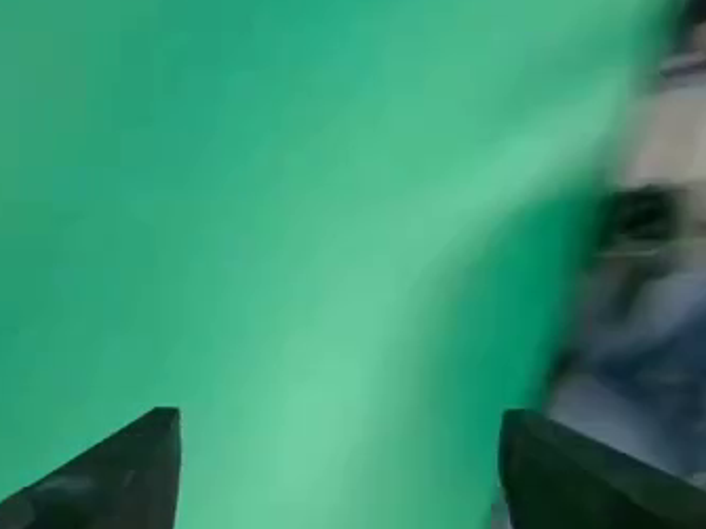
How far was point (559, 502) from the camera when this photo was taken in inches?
3.27

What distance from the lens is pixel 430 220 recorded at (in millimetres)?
330

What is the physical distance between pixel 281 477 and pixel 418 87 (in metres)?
0.18

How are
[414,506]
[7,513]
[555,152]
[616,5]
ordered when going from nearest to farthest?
[7,513] → [414,506] → [555,152] → [616,5]

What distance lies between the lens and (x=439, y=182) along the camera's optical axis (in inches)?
13.09

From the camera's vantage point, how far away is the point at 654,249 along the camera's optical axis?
1.326 ft

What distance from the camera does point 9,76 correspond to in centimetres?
19.0

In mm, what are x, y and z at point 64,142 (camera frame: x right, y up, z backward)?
(-89, 38, -203)

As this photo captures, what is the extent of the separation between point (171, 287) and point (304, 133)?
83 millimetres

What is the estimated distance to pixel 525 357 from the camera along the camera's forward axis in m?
0.40

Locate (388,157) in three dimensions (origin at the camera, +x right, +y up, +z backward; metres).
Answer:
(0.014, 0.046, -0.307)

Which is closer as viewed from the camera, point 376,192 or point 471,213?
point 376,192

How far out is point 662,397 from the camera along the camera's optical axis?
0.79 metres

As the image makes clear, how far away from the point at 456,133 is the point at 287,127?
0.343ft

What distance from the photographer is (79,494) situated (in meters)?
0.07

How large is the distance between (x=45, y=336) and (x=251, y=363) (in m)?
0.08

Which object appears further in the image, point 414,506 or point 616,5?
point 616,5

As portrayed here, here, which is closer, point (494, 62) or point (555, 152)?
point (494, 62)

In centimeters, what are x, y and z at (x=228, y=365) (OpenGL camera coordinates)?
(-4.7, -3.8, -25.1)

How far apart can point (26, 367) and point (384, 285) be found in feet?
0.53

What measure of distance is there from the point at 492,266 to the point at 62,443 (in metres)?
0.24

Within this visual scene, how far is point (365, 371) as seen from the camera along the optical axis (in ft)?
1.00

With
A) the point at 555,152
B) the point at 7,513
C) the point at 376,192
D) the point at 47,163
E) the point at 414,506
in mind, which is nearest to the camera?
the point at 7,513
